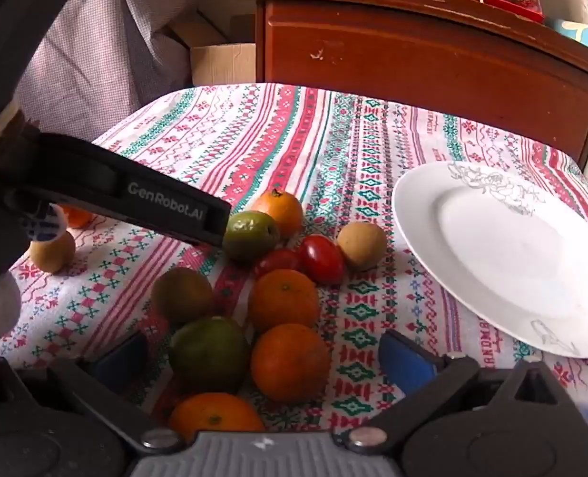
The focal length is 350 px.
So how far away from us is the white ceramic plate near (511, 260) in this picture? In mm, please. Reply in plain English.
The white ceramic plate near (511, 260) is at a depth of 213 mm.
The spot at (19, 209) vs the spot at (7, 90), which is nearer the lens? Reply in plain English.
Out of the spot at (19, 209) and the spot at (7, 90), closest to the camera is the spot at (7, 90).
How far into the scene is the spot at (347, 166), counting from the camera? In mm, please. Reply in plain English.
From where the picture was taken, the spot at (347, 166) is about 300 mm away.
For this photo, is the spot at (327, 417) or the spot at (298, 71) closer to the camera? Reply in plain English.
Of the spot at (327, 417) and the spot at (298, 71), the lower depth value goes to the spot at (327, 417).
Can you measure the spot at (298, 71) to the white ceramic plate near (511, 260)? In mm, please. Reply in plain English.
The distance separating the spot at (298, 71) and the white ceramic plate near (511, 260) is roughly 319 mm.
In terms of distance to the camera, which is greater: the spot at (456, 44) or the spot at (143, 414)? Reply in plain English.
Of the pair the spot at (456, 44) and the spot at (143, 414), the one farther out is the spot at (456, 44).
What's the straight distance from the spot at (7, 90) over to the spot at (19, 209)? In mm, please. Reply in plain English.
The real-world distance between the spot at (7, 90) and the spot at (19, 209) is approximately 47 mm.
